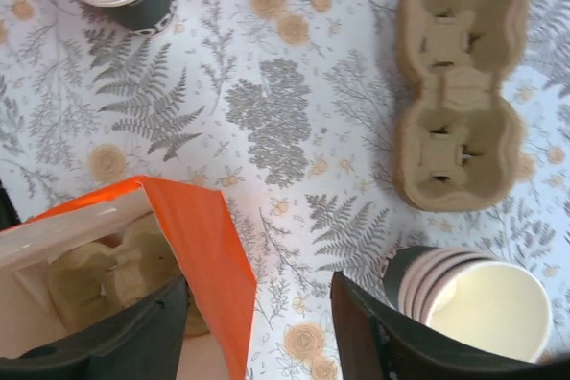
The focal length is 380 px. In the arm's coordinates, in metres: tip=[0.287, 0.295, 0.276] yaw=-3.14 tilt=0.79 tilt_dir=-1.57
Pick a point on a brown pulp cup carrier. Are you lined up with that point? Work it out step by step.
Brown pulp cup carrier: pixel (460, 133)
Spot straight below the gripper: (261, 232)
Error right in the picture: about 0.194 m
Error up in the picture: about 0.101 m
Picture right, in the arm's axes = (cos(yaw), sin(yaw)) = (cos(-3.14), sin(-3.14)) = (-1.000, -0.002)
Picture up, in the arm's axes = (-sin(yaw), cos(yaw)) = (0.002, -1.000)
Move = error right * picture right + error up * picture up = 0.194 * (-1.000, -0.002) + 0.101 * (0.002, -1.000) = (-0.194, -0.101) m
New position = tip + move = (0.287, 0.295) + (-0.194, -0.101) = (0.093, 0.194) m
Length of the move = sqrt((-0.194)^2 + (-0.101)^2) = 0.219 m
Lined up (within 0.02 m)? 0.219 >= 0.02, so no
